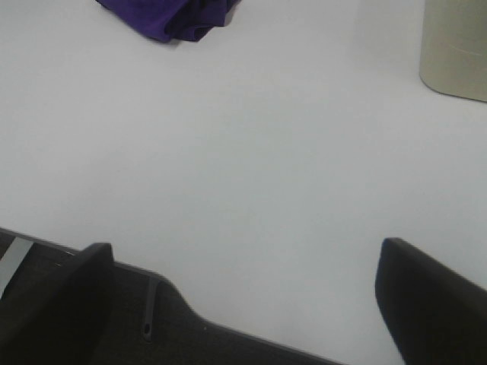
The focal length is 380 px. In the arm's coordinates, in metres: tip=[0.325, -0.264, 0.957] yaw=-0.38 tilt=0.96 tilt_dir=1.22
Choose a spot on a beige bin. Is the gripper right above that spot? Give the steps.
Beige bin: pixel (455, 46)
Where the gripper would land: below the image
Offset right in the image ≈ 0.221 m
Offset up in the image ≈ 0.290 m
Image right, in the arm's axes = (cos(yaw), sin(yaw)) = (cos(-0.38), sin(-0.38)) = (0.929, -0.371)
Image up, in the arm's axes = (-sin(yaw), cos(yaw)) = (0.371, 0.929)
Move = offset right * image right + offset up * image up = 0.221 * (0.929, -0.371) + 0.290 * (0.371, 0.929) = (0.313, 0.187) m
New position = tip + move = (0.325, -0.264) + (0.313, 0.187) = (0.638, -0.077) m
Distance to move = sqrt(0.313^2 + 0.187^2) = 0.365 m
Lined up (within 0.02 m)? 0.365 >= 0.02, so no
